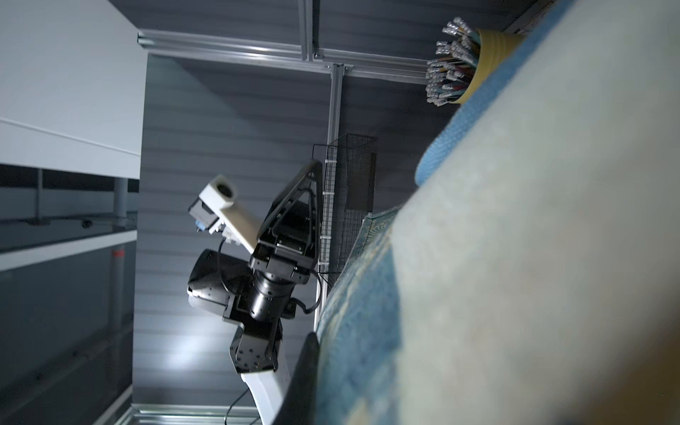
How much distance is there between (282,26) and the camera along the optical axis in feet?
1.96

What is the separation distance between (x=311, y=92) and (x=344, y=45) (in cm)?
14.6

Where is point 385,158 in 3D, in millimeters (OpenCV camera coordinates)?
(171, -145, 732)

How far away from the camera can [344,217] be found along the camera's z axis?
0.72 m

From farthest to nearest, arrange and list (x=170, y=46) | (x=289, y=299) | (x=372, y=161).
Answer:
(x=170, y=46) > (x=372, y=161) > (x=289, y=299)

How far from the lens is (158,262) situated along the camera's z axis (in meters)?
0.69

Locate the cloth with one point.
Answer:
(515, 258)

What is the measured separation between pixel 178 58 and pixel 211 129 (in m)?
0.20

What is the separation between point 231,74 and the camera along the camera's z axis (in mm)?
690

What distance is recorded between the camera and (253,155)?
2.298 ft

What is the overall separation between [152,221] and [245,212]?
59.5cm

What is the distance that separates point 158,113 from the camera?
0.68m

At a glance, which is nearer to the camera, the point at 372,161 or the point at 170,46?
the point at 372,161

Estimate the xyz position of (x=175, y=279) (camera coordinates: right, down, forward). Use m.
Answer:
(-0.452, 0.195, 0.698)

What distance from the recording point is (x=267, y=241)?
0.23 meters

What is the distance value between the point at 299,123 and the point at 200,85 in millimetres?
297

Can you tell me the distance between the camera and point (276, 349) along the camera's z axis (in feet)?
1.13

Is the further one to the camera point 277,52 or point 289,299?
point 277,52
